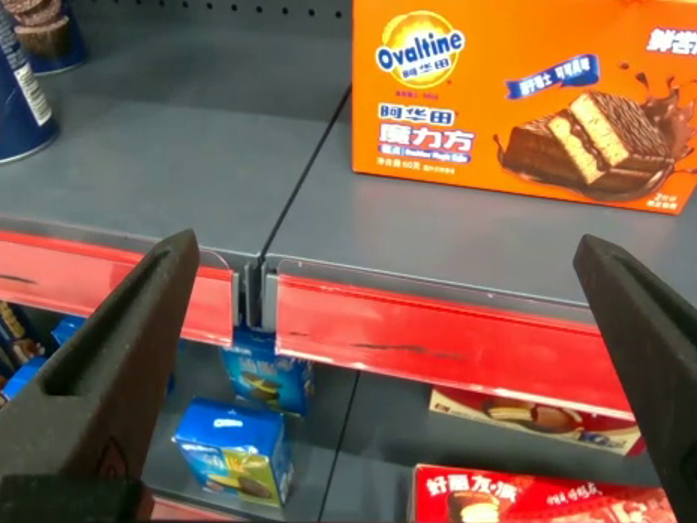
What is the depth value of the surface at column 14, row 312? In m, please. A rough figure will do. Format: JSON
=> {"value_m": 0.63}
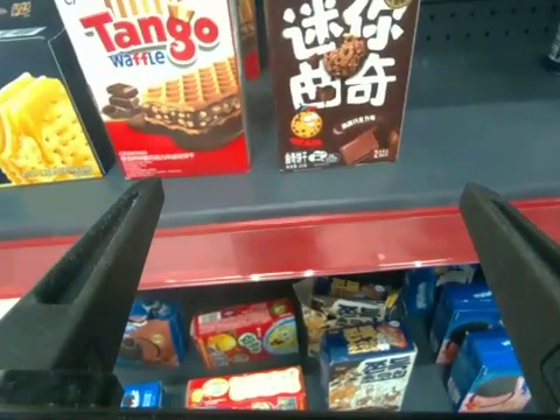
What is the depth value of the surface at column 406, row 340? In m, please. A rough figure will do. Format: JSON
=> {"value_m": 0.48}
